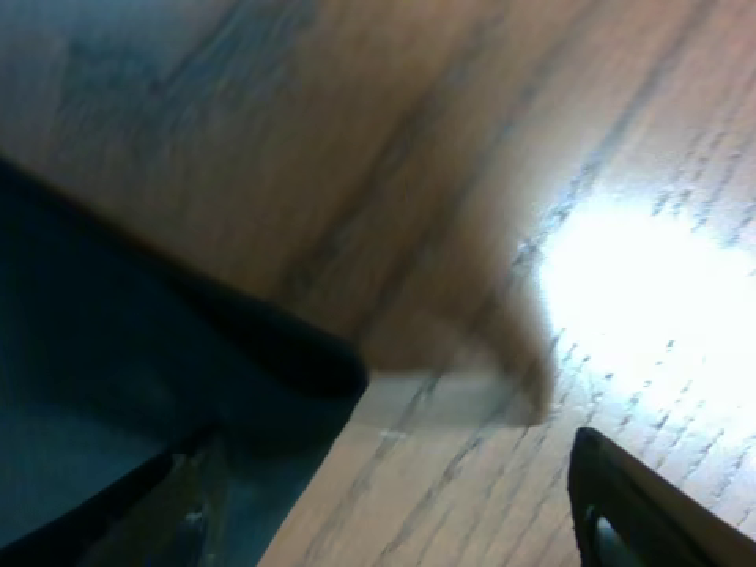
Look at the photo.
**In tool terms, how much left/right and up/down until the tool tip points at the black fabric located at (79, 352)?**
The offset is 6.2 centimetres to the left and 1.8 centimetres up.

**How far forward is the black fabric located at (79, 352), measured from the fingertips along where the gripper points?**
It's 1.1 centimetres.

